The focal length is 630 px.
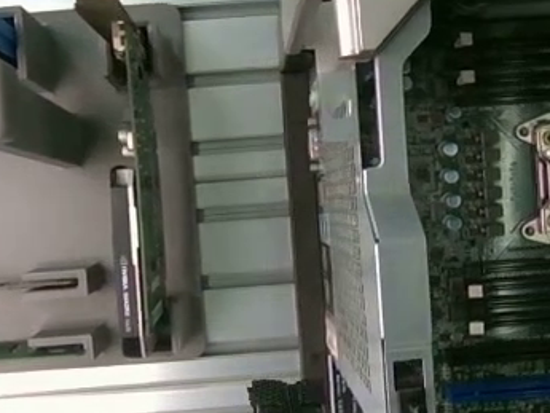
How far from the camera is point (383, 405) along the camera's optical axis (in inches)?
8.27

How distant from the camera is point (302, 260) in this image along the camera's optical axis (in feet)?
1.17

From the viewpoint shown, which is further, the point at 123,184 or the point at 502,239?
the point at 502,239

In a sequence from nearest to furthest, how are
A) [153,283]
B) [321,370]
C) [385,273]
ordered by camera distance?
[385,273] < [153,283] < [321,370]

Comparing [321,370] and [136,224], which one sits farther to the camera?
[321,370]

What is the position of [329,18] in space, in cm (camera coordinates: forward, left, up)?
(22.4, -1.9, 6.7)

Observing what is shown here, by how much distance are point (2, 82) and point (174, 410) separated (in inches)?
8.80

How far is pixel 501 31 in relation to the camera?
0.35 metres

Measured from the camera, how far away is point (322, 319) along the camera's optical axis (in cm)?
35.6

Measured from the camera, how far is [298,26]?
269mm

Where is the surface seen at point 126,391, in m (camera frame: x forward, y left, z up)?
(0.368, 0.088, -0.110)

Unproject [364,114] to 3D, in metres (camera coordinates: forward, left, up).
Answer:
(0.221, -0.031, 0.032)

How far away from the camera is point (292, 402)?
14.4cm

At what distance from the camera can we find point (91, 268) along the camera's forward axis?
1.133 feet

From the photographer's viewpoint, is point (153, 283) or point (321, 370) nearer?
point (153, 283)

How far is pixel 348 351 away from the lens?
281 mm

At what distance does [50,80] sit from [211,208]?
0.382 ft

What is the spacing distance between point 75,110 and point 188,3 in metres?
0.09

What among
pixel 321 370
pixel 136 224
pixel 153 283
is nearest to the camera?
pixel 136 224

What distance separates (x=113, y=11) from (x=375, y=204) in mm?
141

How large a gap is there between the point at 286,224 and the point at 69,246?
0.13 metres

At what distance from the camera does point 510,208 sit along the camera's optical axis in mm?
358

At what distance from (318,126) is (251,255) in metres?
0.09
